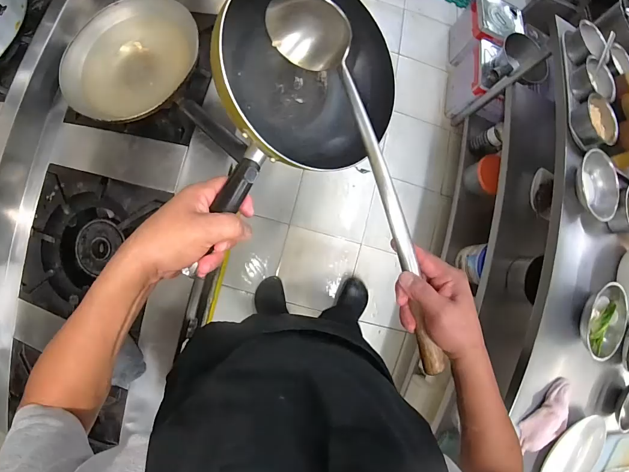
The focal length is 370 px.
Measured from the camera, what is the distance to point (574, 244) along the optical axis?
684 mm

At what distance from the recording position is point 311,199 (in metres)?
1.42

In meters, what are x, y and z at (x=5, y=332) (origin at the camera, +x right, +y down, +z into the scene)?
(-0.665, 0.222, 0.578)

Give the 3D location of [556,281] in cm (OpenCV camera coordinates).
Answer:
(53.3, 9.8, 67.4)

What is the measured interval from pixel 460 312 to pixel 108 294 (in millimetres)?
373

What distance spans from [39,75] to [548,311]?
3.888ft

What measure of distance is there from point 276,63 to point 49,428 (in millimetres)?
528

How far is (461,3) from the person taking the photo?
1.54 m

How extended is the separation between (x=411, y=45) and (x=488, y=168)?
2.305ft

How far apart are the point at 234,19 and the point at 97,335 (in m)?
0.42

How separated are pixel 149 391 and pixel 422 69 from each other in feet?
5.25

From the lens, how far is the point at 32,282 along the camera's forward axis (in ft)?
1.91

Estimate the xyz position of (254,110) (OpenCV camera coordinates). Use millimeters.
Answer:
(-75, -166, 464)

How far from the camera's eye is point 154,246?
0.32m

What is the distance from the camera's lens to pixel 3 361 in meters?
0.57

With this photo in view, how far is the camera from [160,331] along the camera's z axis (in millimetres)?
623

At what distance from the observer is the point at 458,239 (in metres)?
1.33

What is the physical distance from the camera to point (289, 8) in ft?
1.40
